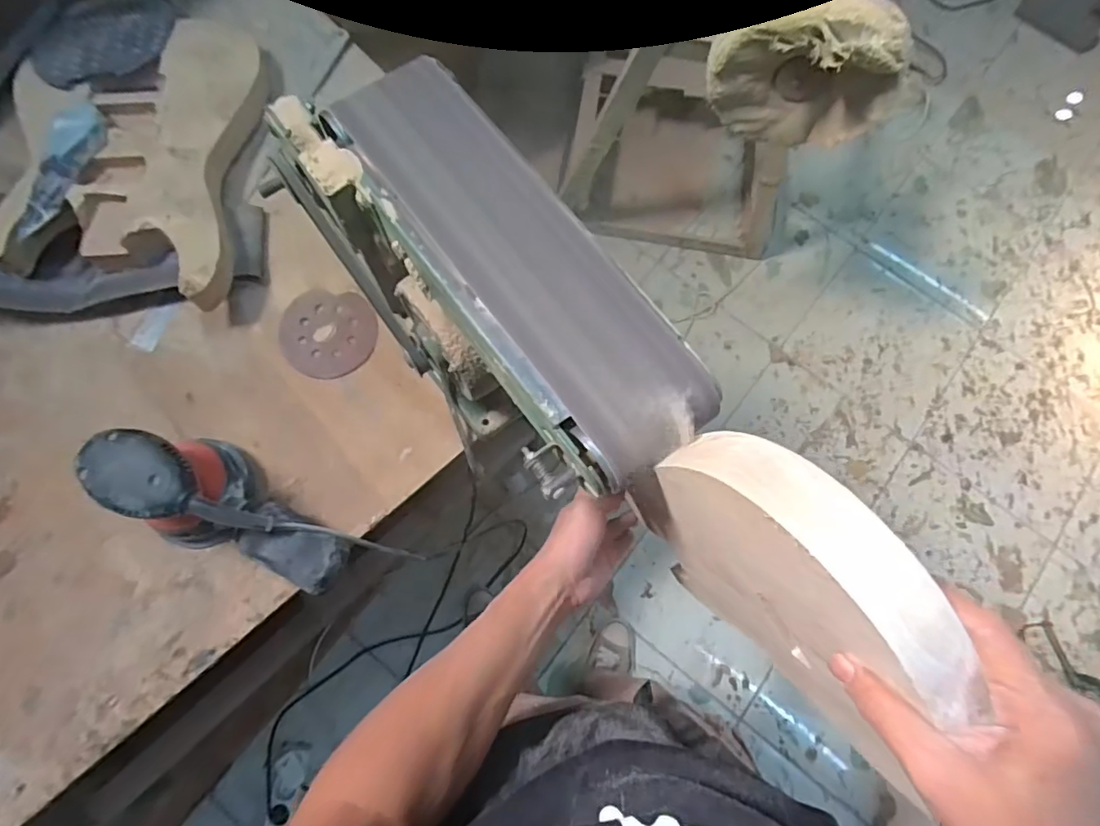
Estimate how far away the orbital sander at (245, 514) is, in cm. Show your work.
Edges: (78, 451), (349, 551)
Actual size ≈ 29.4 cm
Size in pixels = sqrt((349 - 78)^2 + (551 - 451)^2) = 289 px
Focal length ≈ 570 px
Distance = focal length * actual size / size in pixels = 570 * 29.4 / 289 = 58.0 cm
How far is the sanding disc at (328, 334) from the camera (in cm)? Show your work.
Edges: (278, 334), (379, 334)
Actual size ≈ 12.5 cm
Size in pixels = 379 - 278 = 101 px
Distance = focal length * actual size / size in pixels = 570 * 12.5 / 101 = 70.5 cm
